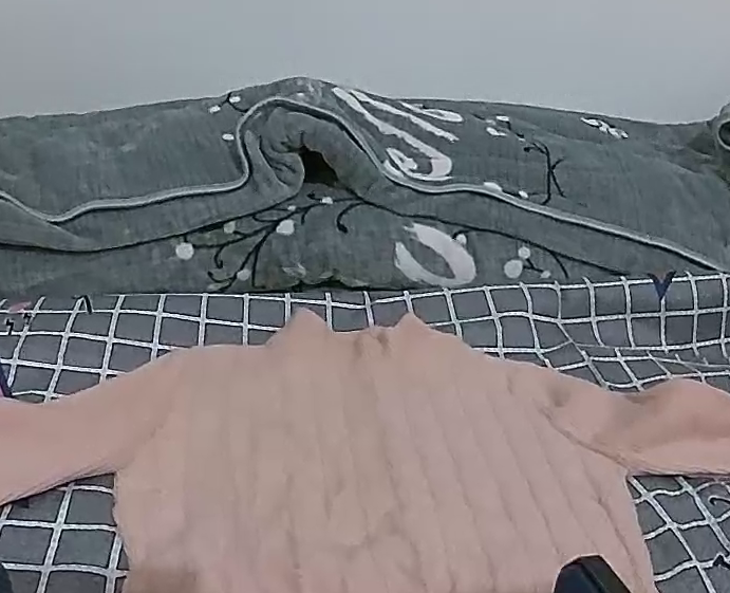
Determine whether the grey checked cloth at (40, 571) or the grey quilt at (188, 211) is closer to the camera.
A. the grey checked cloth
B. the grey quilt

A. the grey checked cloth

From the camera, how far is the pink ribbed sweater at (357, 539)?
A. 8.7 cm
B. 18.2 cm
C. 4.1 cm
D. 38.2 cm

D. 38.2 cm

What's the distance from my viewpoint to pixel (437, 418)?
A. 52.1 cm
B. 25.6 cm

A. 52.1 cm

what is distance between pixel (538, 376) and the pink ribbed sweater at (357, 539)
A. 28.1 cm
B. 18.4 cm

A. 28.1 cm

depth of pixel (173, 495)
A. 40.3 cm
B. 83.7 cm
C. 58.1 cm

A. 40.3 cm

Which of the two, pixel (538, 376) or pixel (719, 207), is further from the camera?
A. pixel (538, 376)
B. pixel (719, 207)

B. pixel (719, 207)

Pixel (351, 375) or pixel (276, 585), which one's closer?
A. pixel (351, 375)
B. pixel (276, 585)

B. pixel (276, 585)

